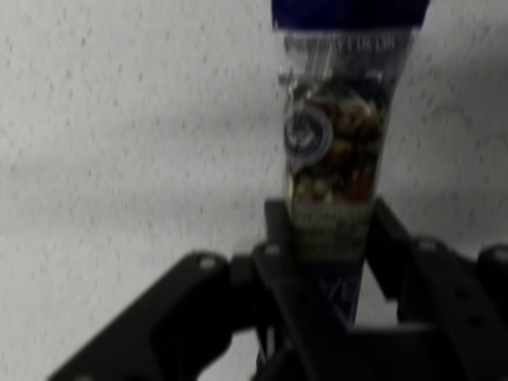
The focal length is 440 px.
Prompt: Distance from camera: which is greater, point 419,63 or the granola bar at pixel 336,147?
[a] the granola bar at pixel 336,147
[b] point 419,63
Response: b

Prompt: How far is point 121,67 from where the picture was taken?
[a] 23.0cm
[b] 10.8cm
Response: a

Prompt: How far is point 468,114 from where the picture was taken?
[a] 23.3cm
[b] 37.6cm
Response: a

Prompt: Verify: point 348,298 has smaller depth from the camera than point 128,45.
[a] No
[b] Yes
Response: b

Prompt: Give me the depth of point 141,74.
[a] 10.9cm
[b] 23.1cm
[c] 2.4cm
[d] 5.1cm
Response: b

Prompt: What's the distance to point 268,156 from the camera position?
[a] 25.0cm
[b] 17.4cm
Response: a

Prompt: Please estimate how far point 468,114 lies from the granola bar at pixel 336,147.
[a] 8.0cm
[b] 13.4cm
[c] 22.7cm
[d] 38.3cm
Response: b

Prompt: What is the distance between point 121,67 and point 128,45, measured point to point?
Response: 1.3cm

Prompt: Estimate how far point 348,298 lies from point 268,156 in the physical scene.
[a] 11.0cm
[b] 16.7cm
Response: a

